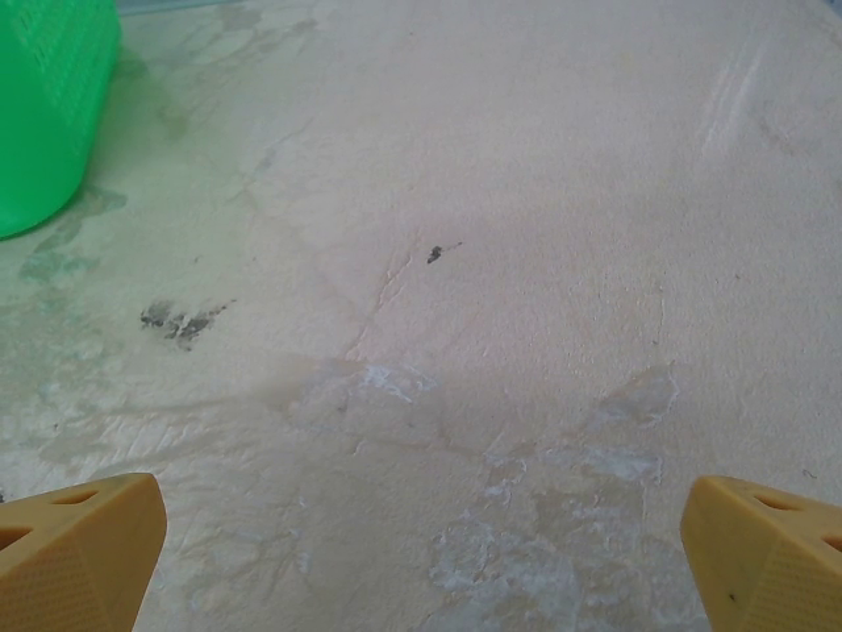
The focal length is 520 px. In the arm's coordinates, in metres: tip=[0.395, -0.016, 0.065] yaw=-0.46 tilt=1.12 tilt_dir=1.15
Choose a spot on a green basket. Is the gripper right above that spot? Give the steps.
Green basket: at (57, 42)
Where the gripper would land: (438, 564)
Error right in the picture ≈ -0.158 m
Error up in the picture ≈ 0.195 m
Picture right, in the arm's axes = (cos(yaw), sin(yaw)) = (cos(-0.46), sin(-0.46)) = (0.896, -0.444)
Picture up, in the arm's axes = (-sin(yaw), cos(yaw)) = (0.444, 0.896)
Move = error right × picture right + error up × picture up = -0.158 × (0.896, -0.444) + 0.195 × (0.444, 0.896) = (-0.055, 0.245) m
New position = tip + move = (0.395, -0.016) + (-0.055, 0.245) = (0.340, 0.229) m
Distance to move = √((-0.055)² + 0.245²) = 0.251 m
Lined up (within 0.02 m)? 0.251 ≥ 0.02, so no
